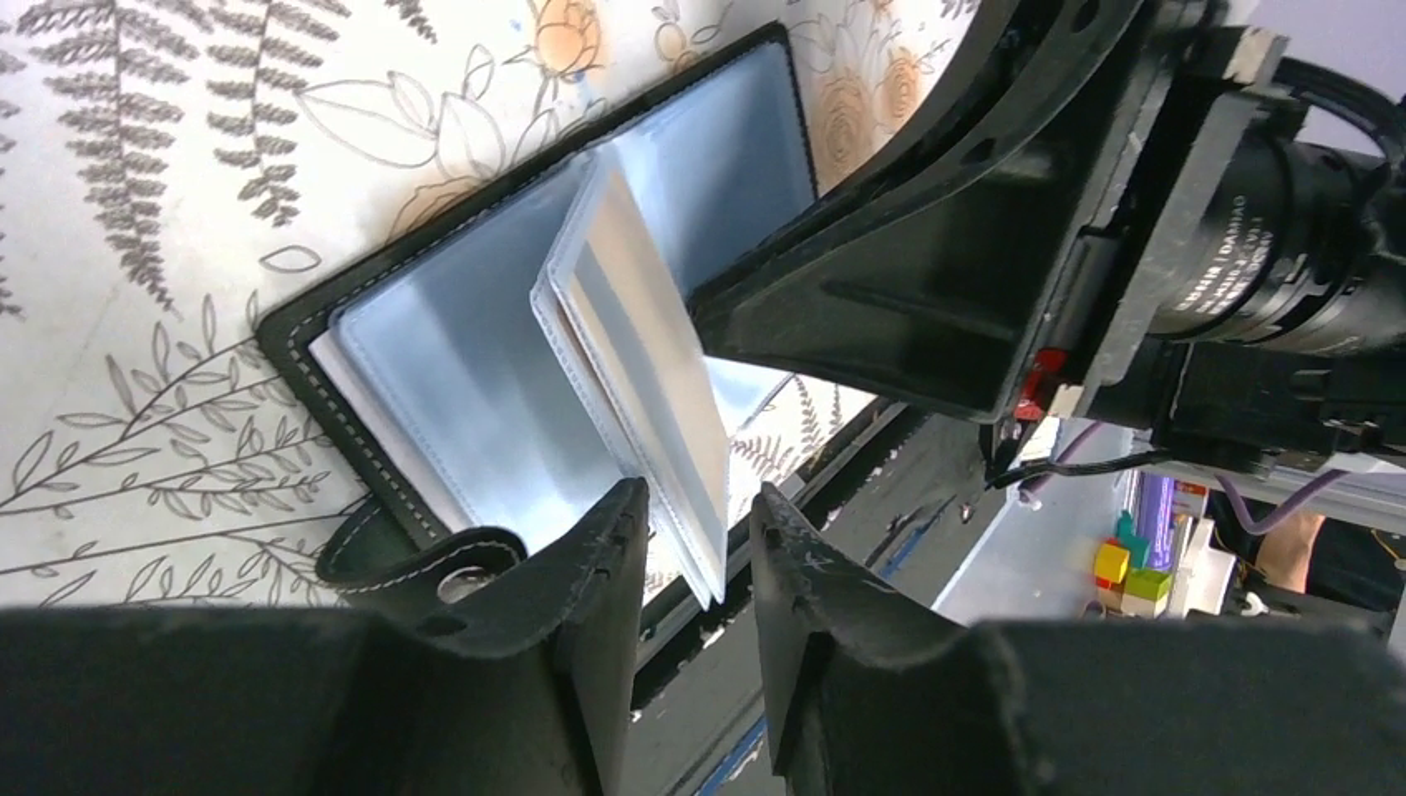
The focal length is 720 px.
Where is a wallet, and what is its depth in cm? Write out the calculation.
Pixel: (494, 365)
Edges: (512, 171), (725, 564)
Size in the image = √((725 - 512)² + (564 - 171)²) = 447 px
Real size ≈ 10.2 cm
Distance from the camera = focal length · real size / size in the image = 720 · 10.2 / 447 = 16.4 cm
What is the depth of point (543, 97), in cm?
15.5
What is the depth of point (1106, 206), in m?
0.157
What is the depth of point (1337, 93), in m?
0.163
